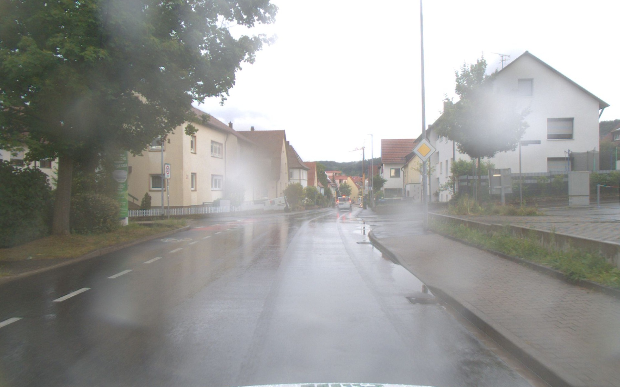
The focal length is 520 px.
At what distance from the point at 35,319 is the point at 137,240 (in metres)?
3.40

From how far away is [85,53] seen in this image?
10384mm

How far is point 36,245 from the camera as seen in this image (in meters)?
12.7

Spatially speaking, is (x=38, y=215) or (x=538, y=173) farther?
(x=538, y=173)

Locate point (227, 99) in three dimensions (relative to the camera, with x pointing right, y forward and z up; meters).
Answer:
(-3.21, 19.13, 3.18)

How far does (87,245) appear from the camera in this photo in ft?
43.2

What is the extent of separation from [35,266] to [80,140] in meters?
4.85

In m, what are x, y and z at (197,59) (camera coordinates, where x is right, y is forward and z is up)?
(-3.04, 13.42, 3.20)

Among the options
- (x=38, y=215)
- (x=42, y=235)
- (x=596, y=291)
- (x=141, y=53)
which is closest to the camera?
(x=596, y=291)

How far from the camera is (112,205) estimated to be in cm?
1676

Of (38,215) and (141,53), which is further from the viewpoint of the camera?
(38,215)

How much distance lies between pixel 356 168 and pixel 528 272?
9609 millimetres

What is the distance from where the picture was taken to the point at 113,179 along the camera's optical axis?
19917mm

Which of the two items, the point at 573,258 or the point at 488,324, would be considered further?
the point at 573,258

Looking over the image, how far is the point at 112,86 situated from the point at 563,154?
33.4 m

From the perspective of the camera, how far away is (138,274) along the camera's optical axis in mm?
9684

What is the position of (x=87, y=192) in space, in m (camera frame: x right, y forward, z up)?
(-7.98, 18.29, -0.07)

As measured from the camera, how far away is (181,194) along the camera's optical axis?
38.3 metres

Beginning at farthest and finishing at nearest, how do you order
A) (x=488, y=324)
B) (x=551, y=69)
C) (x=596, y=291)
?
(x=551, y=69), (x=596, y=291), (x=488, y=324)

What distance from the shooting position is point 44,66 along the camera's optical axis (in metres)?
10.5

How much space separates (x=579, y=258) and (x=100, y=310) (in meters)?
14.7

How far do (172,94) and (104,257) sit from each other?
441 cm

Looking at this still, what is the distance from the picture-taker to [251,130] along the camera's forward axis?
7510 centimetres
